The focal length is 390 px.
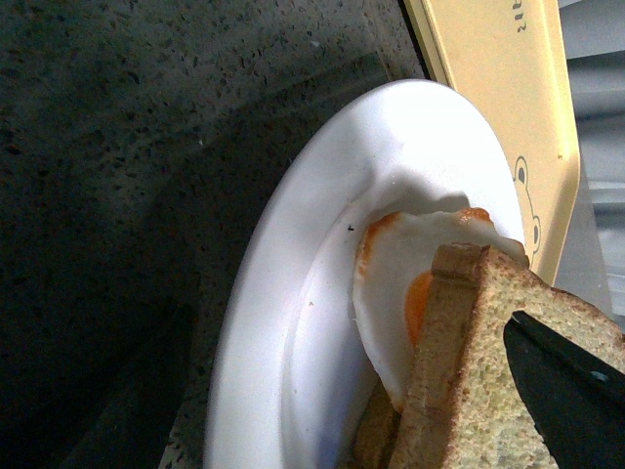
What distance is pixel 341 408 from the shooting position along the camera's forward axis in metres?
0.141

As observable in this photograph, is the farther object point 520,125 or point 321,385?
point 520,125

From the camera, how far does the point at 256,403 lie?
87 mm

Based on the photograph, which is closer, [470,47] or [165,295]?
[165,295]

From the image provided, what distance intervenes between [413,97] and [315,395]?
10.3 centimetres

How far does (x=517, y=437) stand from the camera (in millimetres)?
127

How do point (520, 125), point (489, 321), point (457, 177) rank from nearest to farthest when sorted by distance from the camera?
point (489, 321)
point (457, 177)
point (520, 125)

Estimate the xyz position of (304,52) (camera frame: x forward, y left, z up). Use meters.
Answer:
(0.129, 0.003, 0.062)

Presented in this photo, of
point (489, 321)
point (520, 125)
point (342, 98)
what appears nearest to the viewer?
point (489, 321)

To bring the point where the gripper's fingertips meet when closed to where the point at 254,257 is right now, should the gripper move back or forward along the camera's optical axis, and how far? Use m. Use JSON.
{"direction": "back", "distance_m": 0.023}

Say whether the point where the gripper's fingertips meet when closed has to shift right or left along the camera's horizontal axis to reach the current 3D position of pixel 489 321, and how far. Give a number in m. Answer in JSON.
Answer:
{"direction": "right", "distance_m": 0.045}

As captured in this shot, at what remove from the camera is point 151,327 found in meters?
0.094

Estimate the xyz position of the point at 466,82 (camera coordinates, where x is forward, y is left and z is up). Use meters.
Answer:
(0.219, -0.087, 0.089)

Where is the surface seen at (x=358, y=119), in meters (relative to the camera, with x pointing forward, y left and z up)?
(0.103, -0.012, 0.032)

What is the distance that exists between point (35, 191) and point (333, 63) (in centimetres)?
10.5

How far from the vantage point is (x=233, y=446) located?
0.262ft

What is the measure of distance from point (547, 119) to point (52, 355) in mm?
407

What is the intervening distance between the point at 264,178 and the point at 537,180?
0.994ft

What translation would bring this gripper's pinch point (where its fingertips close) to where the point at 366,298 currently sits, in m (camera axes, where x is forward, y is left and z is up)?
(0.041, -0.011, 0.000)

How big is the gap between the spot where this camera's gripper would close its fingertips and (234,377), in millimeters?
35

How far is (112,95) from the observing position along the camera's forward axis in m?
0.087

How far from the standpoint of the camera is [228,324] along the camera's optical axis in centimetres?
7.5

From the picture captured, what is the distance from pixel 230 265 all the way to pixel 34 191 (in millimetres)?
50

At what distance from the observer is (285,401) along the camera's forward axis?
120mm

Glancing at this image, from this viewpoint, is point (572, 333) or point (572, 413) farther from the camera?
point (572, 333)

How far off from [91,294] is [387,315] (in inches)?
3.81

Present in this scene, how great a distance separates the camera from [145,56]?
0.091m
